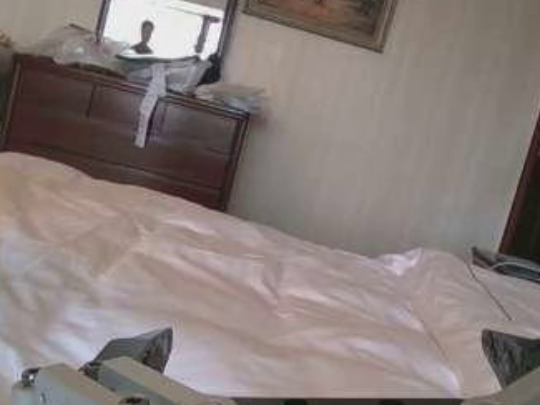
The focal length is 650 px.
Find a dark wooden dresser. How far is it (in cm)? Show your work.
Position in the image: (73, 117)
Endpoints: (8, 100), (236, 161)
Apparent size = √((236 − 8)² + (161 − 100)²) = 236 px
Actual size ≈ 115.0 cm
Distance = focal length × actual size / apparent size = 650 × 115.0 / 236 = 316.7 cm
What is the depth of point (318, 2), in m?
3.63
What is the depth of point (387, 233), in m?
3.81
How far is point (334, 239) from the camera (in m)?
3.81
